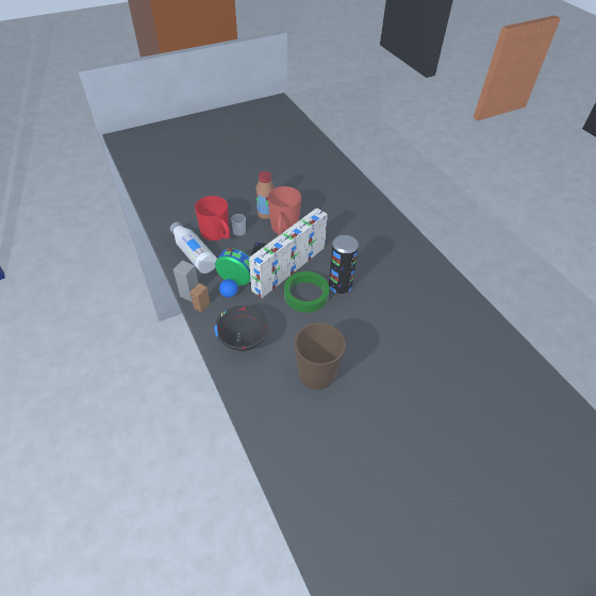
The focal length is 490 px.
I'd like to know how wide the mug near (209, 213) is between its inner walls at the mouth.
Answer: 0.073 m
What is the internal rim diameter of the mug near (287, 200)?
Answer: 0.077 m
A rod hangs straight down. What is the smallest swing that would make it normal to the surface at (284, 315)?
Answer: 0 deg
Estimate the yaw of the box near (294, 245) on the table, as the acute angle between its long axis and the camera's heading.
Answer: 40 deg
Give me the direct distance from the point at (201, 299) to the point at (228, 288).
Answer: 0.062 m
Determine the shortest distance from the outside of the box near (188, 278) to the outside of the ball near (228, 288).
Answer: 0.044 m
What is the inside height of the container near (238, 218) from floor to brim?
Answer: 0.039 m
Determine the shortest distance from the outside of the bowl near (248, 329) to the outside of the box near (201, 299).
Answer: 0.066 m
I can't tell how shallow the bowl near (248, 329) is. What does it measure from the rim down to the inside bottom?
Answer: 0.048 m
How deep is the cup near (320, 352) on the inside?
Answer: 0.101 m
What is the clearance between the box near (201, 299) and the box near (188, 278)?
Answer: 0.015 m
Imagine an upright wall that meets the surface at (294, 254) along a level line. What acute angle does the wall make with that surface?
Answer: 0 deg
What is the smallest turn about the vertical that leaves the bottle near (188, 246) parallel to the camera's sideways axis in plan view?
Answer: 53 deg
